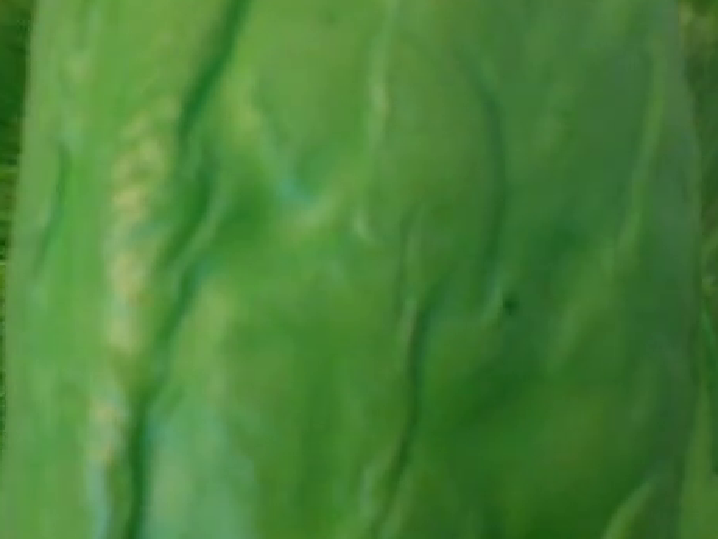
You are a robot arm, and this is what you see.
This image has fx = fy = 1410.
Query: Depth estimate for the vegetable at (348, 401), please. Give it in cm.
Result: Its depth is about 8.1 centimeters.
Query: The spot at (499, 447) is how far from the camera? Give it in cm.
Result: The spot at (499, 447) sits about 8.4 centimeters away.
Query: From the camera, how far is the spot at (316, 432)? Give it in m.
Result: Roughly 0.080 meters.
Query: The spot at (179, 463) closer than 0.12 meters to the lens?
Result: yes
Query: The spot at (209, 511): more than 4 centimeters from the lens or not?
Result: yes
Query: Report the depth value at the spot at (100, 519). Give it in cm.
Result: 7.9 centimeters or so.
